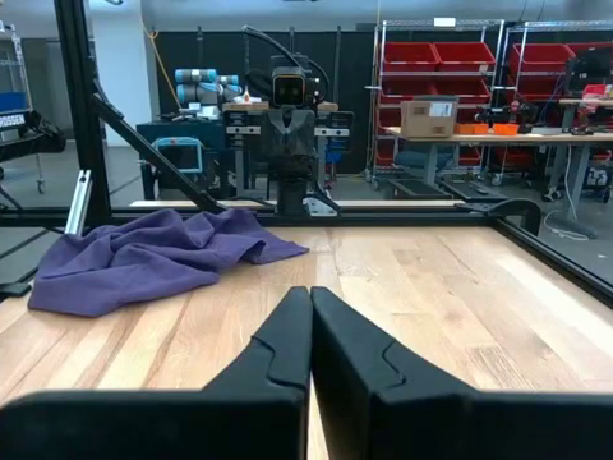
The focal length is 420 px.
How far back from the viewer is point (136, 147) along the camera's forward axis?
706 mm

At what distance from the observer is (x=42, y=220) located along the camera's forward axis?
0.738 metres

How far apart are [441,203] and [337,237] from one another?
25.6cm

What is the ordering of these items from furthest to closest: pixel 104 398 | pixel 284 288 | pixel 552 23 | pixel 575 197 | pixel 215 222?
pixel 552 23, pixel 575 197, pixel 215 222, pixel 284 288, pixel 104 398

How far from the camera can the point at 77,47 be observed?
657 millimetres

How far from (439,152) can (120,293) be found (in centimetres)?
320.6

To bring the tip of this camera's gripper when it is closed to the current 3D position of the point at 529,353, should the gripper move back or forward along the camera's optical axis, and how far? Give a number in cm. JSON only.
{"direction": "forward", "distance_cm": 30.6}

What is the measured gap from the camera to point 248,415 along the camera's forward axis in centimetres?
3.5

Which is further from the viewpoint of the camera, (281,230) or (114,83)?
(114,83)

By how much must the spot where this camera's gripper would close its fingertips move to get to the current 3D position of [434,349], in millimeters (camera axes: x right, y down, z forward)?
(122, 97, 304)

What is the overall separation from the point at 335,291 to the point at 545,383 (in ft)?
0.766

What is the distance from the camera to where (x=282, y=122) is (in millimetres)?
564

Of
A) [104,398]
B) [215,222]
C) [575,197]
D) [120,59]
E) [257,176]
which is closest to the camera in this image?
[104,398]

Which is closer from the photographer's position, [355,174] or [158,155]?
[158,155]

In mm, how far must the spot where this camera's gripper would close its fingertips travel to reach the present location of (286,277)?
447

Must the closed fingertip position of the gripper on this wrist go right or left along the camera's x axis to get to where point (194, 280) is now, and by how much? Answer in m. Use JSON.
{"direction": "left", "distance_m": 0.144}

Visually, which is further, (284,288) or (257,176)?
(257,176)

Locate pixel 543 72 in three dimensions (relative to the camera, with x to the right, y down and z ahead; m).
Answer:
(1.986, -1.331, 3.651)

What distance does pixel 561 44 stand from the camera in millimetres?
3726

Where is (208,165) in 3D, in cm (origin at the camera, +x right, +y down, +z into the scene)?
(-61.6, -40.4, 256.4)

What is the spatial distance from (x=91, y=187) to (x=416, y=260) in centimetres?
56.9

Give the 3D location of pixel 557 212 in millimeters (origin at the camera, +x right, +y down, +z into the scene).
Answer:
(1835, -127, 3192)

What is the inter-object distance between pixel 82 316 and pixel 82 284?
0.039 m

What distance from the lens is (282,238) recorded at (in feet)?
2.290

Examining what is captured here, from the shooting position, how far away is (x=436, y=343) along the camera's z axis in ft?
1.389

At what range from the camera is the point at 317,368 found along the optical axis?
0.089 m

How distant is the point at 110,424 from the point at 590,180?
4.294 metres
